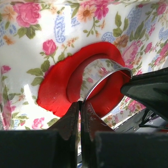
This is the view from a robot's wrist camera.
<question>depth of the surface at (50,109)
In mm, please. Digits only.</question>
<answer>167</answer>
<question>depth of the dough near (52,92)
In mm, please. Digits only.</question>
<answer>153</answer>
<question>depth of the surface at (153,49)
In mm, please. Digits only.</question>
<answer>230</answer>
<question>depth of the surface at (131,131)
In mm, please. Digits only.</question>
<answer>455</answer>
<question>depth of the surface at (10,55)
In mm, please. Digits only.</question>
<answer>111</answer>
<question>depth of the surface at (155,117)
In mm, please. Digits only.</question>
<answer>447</answer>
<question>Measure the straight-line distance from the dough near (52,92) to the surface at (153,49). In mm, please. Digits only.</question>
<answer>170</answer>
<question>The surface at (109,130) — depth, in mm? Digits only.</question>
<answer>79</answer>
